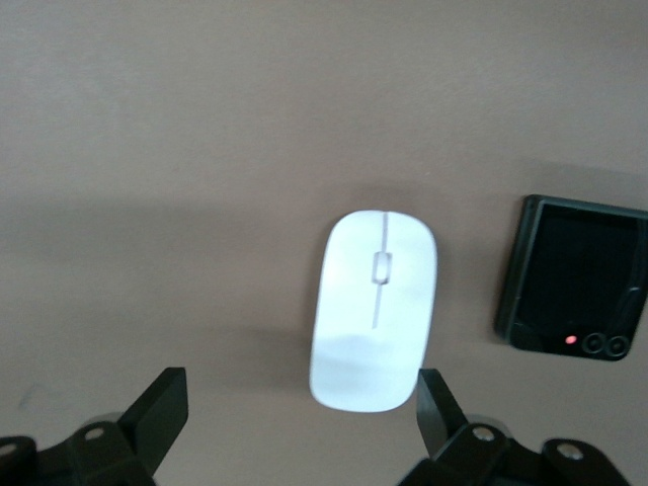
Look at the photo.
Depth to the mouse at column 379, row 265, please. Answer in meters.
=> 0.189 m
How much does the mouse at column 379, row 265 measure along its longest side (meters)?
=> 0.105 m
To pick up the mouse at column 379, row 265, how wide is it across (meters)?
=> 0.055 m
